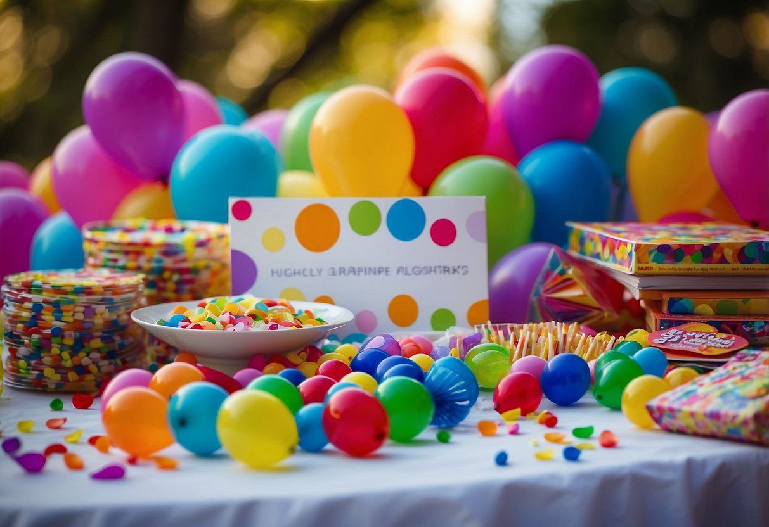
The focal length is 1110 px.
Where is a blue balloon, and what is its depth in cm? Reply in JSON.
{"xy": [627, 112], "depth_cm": 238.3}
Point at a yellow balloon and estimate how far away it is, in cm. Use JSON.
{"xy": [671, 165], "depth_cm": 221.2}
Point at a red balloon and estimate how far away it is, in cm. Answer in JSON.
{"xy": [441, 120], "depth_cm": 219.5}
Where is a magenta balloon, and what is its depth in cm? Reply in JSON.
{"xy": [135, 112], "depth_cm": 212.6}
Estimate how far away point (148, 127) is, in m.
2.149
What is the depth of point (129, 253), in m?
1.896
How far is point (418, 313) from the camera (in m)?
1.908
